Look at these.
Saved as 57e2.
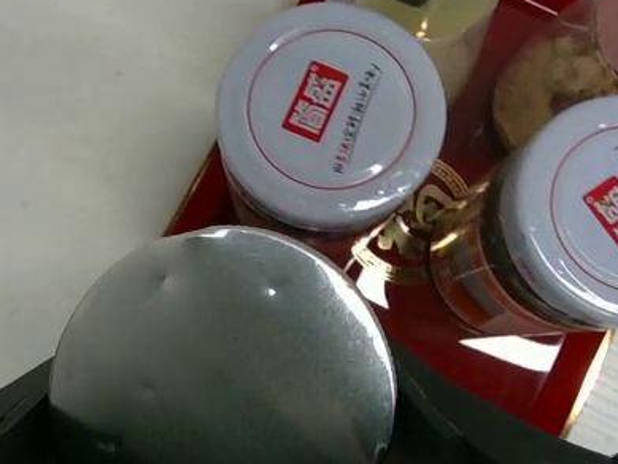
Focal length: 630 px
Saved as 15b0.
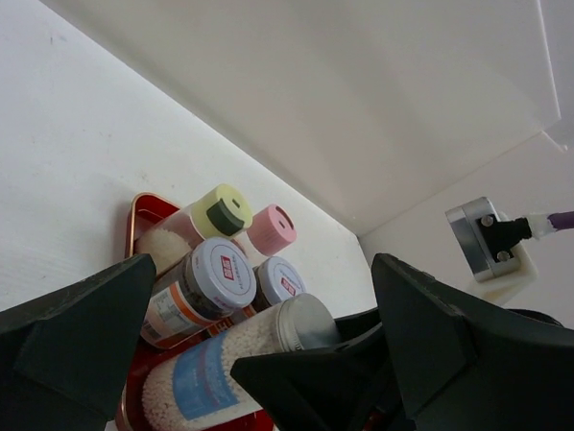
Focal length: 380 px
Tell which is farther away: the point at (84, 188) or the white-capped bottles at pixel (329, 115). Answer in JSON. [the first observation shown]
{"estimate": "point at (84, 188)"}
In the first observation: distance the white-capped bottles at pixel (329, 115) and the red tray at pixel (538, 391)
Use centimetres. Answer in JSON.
{"estimate_cm": 15.2}
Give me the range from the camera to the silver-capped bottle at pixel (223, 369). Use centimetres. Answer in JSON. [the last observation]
{"estimate_cm": 23.3}
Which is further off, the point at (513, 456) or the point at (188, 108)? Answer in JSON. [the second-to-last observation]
{"estimate": "point at (188, 108)"}
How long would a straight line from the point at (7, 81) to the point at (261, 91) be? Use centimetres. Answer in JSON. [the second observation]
{"estimate_cm": 38.9}
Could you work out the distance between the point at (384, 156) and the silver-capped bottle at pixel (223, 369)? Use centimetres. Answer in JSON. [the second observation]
{"estimate_cm": 69.8}
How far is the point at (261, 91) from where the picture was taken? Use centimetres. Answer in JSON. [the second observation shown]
{"estimate_cm": 65.1}
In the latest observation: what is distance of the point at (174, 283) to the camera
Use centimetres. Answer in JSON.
{"estimate_cm": 28.3}
